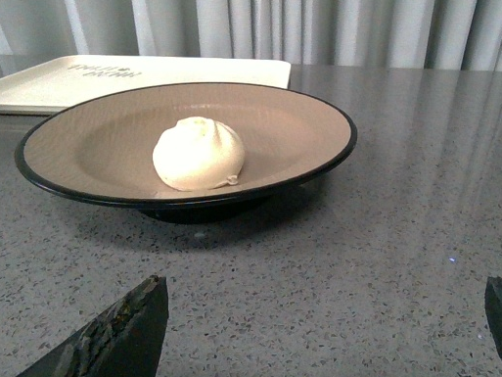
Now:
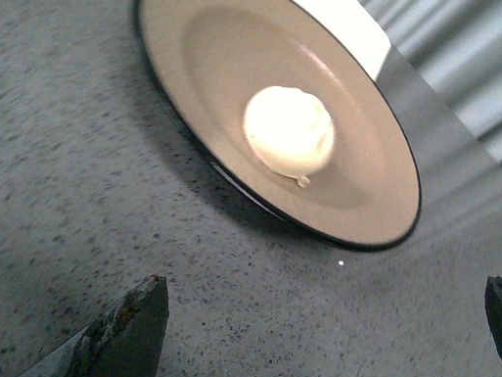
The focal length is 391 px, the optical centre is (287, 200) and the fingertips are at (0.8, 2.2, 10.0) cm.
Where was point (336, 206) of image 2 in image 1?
[275, 172]
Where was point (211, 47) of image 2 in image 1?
[113, 152]
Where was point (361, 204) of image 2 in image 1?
[296, 160]
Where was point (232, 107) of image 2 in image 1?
[149, 175]
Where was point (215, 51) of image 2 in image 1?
[118, 152]
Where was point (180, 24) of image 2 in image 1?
[68, 151]
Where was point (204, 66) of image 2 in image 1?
[110, 165]
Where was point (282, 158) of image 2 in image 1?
[200, 174]
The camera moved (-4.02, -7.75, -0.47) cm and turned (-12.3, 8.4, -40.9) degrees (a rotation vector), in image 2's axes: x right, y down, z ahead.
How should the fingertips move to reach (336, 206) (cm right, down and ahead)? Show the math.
Same point in image 1: (275, 172)
Lens distortion: small
With the camera's turn undone = (275, 172) rotated by (12.3, -8.4, 40.9) degrees = (272, 70)
Disparity in y = 70 - 206 = -136 px
Pixels from centre = 70 - 200 = -130 px
Depth = (focal length × move down - pixels from centre × move ahead) / disparity = (391 × (-7.75) - (-130) × (-0.47)) / (-136) = (-3030.25 - 61.1) / (-136) = -3091.35 / (-136) = 22.7 cm
Right of the camera = (x - centre x) × depth / focal length = (336 - 287) × 22.7 / 391 = 2.8 cm
Down from the camera = (y - centre y) × depth / focal length = (206 - 200) × 22.7 / 391 = 0.3 cm
Offset = (right, down, depth) - fingertips = (2.8, 0.3, 22.7) - (0.8, 2.2, 10.0) = (2.0, -1.9, 12.7) cm
Would the fingertips close on that exact spot? no
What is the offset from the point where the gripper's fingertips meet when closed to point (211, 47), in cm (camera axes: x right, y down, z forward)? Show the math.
Same point in image 1: (113, 152)
Lens distortion: small
With the camera's turn undone = (113, 152) rotated by (12.3, -8.4, 40.9) degrees = (145, -81)
Disparity in y = -81 - 47 = -128 px
Pixels from centre = -81 - 200 = -281 px
Depth = (focal length × move down - pixels from centre × move ahead) / disparity = (391 × (-7.75) - (-281) × (-0.47)) / (-128) = (-3030.25 - 132.07) / (-128) = -3162.32 / (-128) = 24.7 cm
Right of the camera = (x - centre x) × depth / focal length = (211 - 287) × 24.7 / 391 = -4.8 cm
Down from the camera = (y - centre y) × depth / focal length = (47 - 200) × 24.7 / 391 = -9.7 cm
Offset = (right, down, depth) - fingertips = (-4.8, -9.7, 24.7) - (0.8, 2.2, 10.0) = (-5.6, -11.9, 14.7) cm
Would the fingertips close on that exact spot? no
